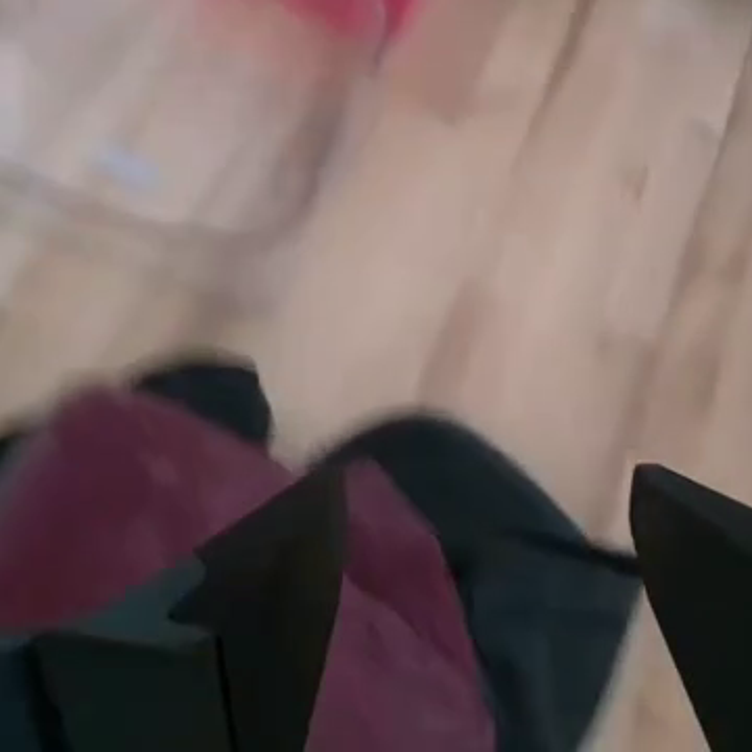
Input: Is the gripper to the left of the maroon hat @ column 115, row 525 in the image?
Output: no
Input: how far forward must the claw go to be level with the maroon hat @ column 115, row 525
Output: Approx. 102 millimetres.
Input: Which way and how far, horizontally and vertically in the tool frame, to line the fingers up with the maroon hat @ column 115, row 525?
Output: Left by 118 millimetres, then down by 69 millimetres.
